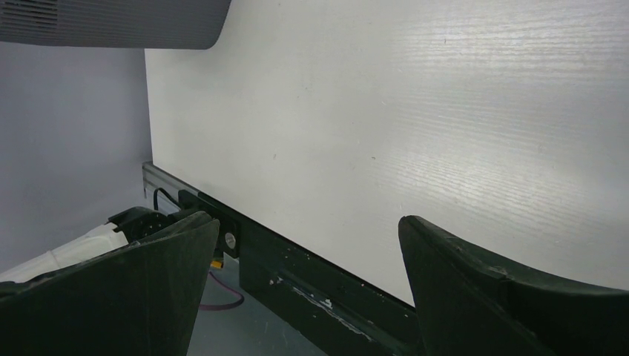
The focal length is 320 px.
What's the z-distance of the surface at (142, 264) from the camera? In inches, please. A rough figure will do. about 3 inches
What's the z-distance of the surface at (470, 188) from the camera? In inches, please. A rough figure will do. about 11 inches
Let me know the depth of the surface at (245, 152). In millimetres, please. about 483 millimetres
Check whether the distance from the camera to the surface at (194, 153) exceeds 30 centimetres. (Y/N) Y
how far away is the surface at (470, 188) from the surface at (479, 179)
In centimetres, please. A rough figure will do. about 1 centimetre
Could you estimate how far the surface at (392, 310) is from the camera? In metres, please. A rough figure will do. about 0.35 metres
